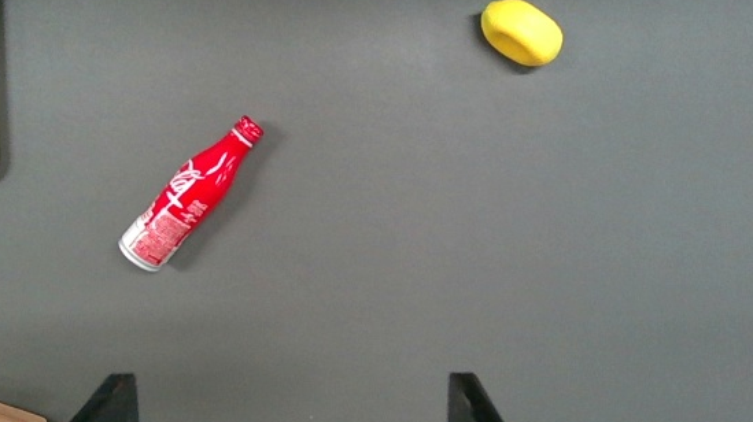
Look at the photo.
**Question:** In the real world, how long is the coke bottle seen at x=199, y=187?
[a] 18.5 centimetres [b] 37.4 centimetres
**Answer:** [a] 18.5 centimetres

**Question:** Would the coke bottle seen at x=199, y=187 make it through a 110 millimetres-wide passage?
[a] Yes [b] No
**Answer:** [a] Yes

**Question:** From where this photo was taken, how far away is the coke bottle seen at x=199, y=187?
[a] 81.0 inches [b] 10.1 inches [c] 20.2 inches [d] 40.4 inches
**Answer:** [c] 20.2 inches

